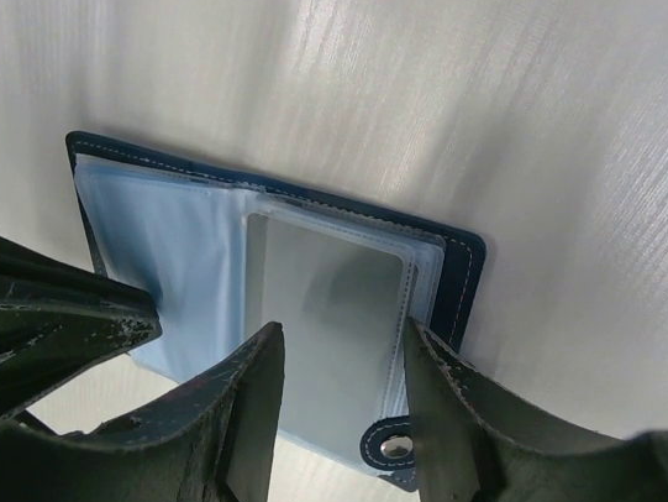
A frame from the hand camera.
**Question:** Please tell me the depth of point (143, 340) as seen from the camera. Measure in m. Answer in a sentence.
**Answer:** The z-distance from the camera to point (143, 340) is 0.194m.

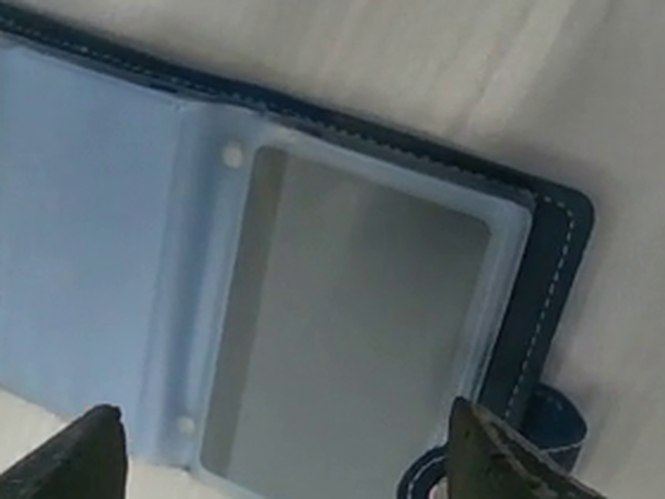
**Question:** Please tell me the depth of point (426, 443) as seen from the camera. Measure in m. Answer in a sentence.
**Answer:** The z-distance from the camera to point (426, 443) is 0.204m.

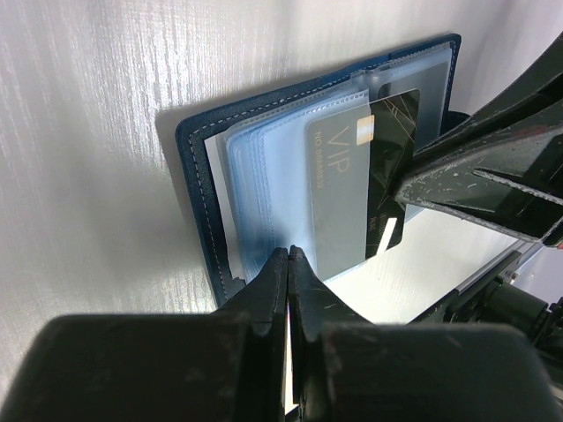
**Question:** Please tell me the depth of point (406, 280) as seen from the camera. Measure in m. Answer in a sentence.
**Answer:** The z-distance from the camera to point (406, 280) is 0.271m.

